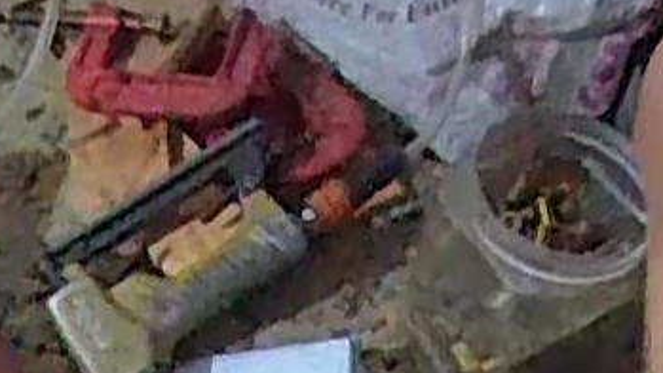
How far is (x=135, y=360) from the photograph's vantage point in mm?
792

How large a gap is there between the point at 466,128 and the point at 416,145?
43 millimetres

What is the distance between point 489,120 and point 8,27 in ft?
1.25

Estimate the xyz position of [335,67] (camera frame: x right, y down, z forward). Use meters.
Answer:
(0.003, -0.088, 0.928)

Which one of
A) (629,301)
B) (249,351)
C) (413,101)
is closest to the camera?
(629,301)

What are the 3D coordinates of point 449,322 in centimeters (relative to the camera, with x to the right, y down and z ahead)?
(7.2, 8.3, 76.7)

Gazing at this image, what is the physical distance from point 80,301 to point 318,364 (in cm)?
16.0

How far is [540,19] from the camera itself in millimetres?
844

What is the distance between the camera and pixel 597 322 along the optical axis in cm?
72.9

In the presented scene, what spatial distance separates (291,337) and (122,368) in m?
0.12

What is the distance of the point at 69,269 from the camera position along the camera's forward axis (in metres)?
0.85

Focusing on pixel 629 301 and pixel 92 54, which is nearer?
pixel 629 301

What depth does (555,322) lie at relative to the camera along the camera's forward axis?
0.72 meters

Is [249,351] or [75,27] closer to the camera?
[249,351]

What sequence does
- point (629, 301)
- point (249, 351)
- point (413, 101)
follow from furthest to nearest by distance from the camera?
point (413, 101)
point (249, 351)
point (629, 301)

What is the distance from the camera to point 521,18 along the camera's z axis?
83.8cm

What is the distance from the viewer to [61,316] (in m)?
0.81

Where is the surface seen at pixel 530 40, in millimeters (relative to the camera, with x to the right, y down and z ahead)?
(136, -99, 860)

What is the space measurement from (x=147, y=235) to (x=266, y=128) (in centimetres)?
11.8

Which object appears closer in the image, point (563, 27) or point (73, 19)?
point (563, 27)

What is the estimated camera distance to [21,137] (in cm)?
98.4

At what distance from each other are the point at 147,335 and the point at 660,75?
37.4 centimetres

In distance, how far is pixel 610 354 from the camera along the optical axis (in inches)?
30.38
